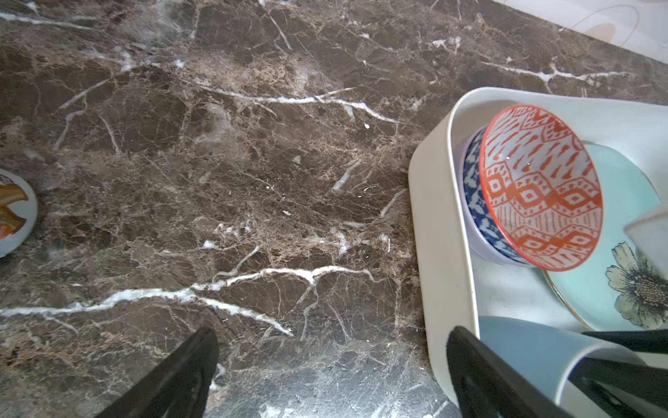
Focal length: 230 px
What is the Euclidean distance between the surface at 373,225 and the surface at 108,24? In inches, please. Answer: ~12 inches
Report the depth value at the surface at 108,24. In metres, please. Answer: ~0.21 metres
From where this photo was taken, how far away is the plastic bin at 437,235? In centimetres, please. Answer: ~19 centimetres
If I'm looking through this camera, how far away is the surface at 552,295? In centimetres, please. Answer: ~25 centimetres
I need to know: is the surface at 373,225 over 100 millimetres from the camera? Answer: yes
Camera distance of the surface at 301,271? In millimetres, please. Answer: ~209 millimetres
